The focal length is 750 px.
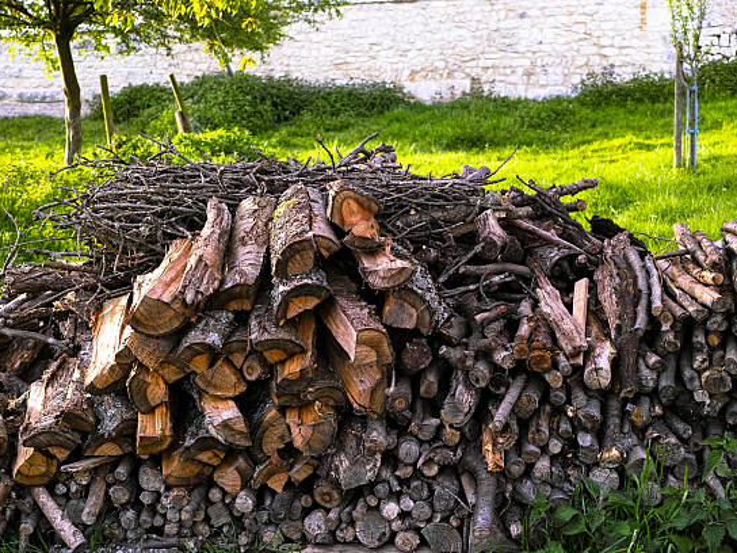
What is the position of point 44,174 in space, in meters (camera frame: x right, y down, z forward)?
(-4.76, -1.50, 10.89)

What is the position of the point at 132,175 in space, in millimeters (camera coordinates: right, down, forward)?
(-1459, -623, 4585)

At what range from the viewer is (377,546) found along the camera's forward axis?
138 inches

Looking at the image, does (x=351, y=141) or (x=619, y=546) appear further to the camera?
(x=351, y=141)

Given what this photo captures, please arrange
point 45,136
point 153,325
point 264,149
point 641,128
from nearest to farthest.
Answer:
1. point 153,325
2. point 264,149
3. point 641,128
4. point 45,136

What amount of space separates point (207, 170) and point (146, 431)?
6.23 feet

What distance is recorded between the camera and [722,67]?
52.2 feet

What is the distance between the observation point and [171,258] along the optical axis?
3524 mm

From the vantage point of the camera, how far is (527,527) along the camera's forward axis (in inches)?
134

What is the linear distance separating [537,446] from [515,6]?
17608 mm

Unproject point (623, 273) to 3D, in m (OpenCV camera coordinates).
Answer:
(1.29, -0.02, 3.80)

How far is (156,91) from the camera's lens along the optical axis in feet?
66.9

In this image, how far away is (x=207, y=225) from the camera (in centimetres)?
367

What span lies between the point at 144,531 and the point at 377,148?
318 cm

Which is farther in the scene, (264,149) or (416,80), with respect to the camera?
(416,80)

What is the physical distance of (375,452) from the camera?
3.42 meters

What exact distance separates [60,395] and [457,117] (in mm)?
12511

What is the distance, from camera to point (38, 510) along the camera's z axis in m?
3.57

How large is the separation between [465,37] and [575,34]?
107 inches

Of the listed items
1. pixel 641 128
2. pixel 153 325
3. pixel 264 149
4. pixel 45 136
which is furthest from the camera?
pixel 45 136

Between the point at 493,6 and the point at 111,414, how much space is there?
18008mm

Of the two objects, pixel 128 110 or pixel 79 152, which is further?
pixel 128 110

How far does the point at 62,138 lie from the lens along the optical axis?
1693 cm
